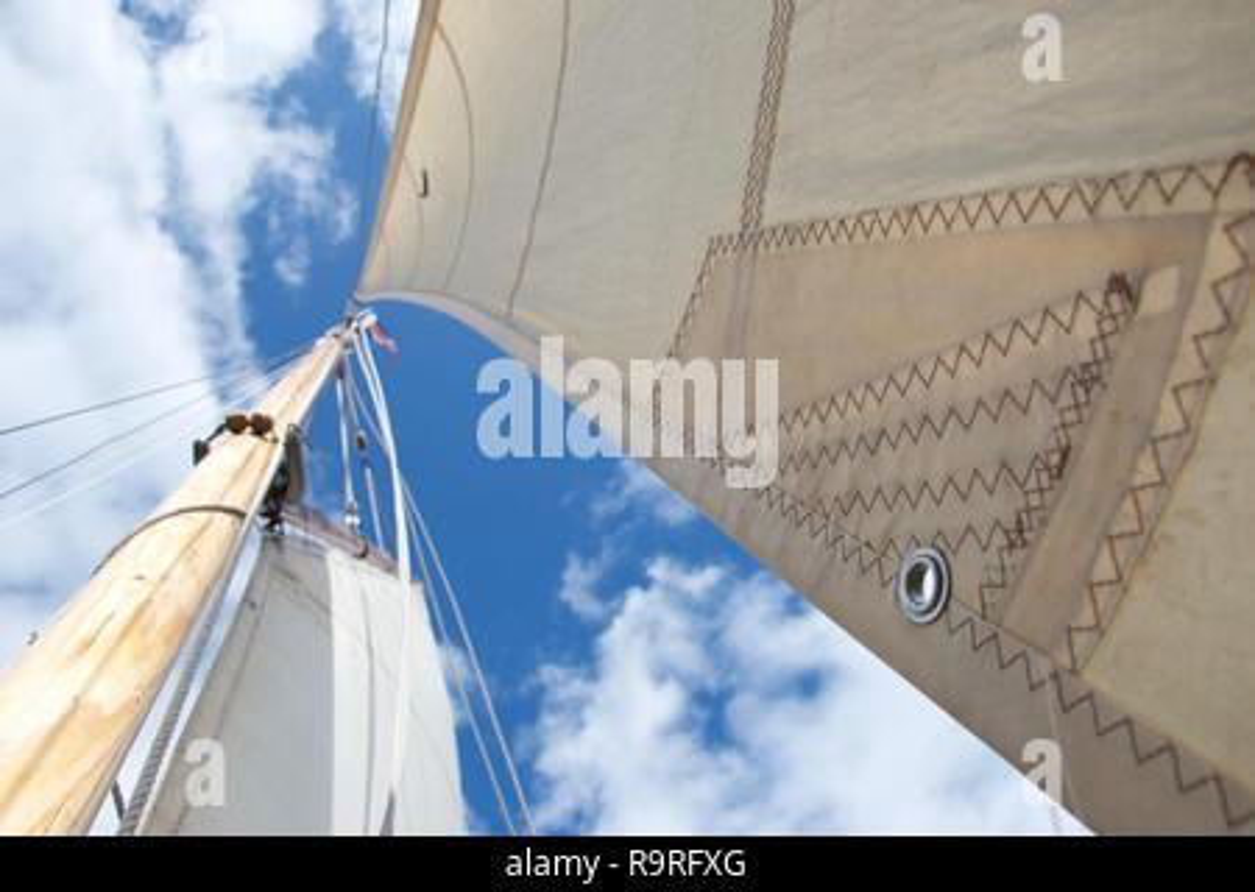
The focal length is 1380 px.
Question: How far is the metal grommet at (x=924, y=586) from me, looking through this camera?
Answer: 0.719 m

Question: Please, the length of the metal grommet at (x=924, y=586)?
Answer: 0.038 m

